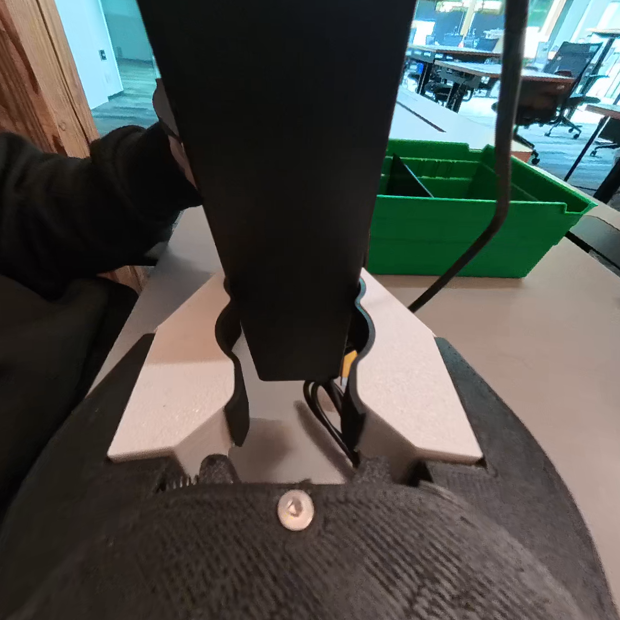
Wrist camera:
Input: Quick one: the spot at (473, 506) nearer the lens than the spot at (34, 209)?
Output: Yes.
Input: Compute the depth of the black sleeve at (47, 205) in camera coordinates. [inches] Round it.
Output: 10 inches.
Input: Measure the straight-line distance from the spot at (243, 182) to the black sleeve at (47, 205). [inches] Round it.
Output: It comes to 12 inches.
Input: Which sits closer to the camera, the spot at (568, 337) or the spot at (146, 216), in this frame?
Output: The spot at (146, 216) is closer.
